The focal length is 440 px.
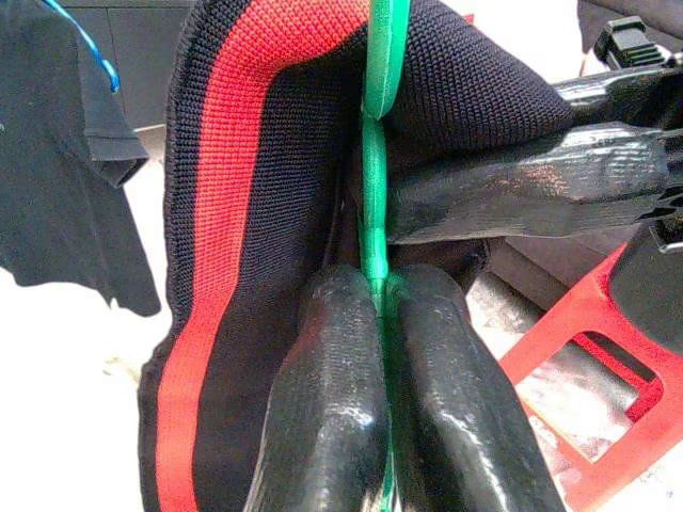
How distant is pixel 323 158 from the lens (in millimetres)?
108

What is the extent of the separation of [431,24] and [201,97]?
44mm

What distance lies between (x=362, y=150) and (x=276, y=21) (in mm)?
33

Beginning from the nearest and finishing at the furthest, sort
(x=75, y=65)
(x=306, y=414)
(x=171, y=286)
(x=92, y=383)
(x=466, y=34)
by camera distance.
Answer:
(x=306, y=414) → (x=466, y=34) → (x=171, y=286) → (x=75, y=65) → (x=92, y=383)

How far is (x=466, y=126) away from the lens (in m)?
0.088

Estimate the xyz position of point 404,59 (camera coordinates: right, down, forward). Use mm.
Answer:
(11, -35, 75)

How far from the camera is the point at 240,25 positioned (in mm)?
73

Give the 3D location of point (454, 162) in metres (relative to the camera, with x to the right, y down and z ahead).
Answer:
(0.025, -0.021, 0.097)

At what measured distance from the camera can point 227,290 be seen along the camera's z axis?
0.363 ft

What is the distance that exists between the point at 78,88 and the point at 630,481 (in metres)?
1.058

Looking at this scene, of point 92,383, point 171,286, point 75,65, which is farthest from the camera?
point 92,383

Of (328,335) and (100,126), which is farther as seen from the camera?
(100,126)

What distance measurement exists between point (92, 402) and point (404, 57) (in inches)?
37.00

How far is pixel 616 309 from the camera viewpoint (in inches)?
29.23

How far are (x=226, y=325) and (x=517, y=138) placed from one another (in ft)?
0.287

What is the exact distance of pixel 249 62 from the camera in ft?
0.260

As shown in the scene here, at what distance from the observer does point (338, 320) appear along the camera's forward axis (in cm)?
6.8

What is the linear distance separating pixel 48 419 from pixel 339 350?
0.950 metres

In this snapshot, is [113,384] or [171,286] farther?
[113,384]

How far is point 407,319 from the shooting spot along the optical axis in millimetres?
70

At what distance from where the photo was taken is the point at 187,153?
8.6cm

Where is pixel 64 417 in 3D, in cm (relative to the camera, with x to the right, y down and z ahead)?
(-51.8, 30.2, 79.2)

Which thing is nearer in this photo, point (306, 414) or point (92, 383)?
point (306, 414)
